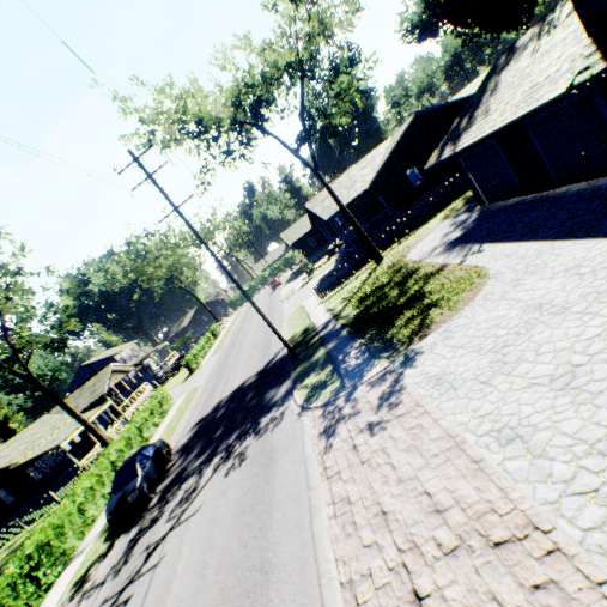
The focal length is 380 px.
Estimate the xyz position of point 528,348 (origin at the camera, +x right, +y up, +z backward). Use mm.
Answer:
(4890, -1015, -8209)

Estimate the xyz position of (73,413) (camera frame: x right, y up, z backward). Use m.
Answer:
(-17.24, -8.35, -28.31)

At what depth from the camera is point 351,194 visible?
109 ft

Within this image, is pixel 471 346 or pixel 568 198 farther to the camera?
pixel 568 198

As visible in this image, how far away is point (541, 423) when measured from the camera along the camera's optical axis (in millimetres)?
6275

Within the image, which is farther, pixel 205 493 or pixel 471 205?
pixel 471 205

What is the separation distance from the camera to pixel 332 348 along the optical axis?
55.8 ft

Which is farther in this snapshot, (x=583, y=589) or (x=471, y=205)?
(x=471, y=205)

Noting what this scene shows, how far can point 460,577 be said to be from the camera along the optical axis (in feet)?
15.9

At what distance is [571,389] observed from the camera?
649 cm

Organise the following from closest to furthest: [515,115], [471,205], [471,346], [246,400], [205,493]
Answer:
1. [471,346]
2. [205,493]
3. [515,115]
4. [246,400]
5. [471,205]

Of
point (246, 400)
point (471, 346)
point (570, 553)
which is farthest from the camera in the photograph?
point (246, 400)

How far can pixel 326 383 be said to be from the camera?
13.9 m

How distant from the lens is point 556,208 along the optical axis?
14.1m

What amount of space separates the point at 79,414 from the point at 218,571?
25.0 meters

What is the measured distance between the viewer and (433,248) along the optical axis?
20653 millimetres

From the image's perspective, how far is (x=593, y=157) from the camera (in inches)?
536

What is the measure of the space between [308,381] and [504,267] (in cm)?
822

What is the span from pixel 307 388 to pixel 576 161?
13.0 meters

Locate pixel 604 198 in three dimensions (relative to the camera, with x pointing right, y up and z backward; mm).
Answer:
(9447, 3254, -12262)

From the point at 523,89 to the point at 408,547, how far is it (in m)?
16.0

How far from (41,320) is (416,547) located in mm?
34719

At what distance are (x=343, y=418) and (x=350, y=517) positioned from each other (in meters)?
3.81
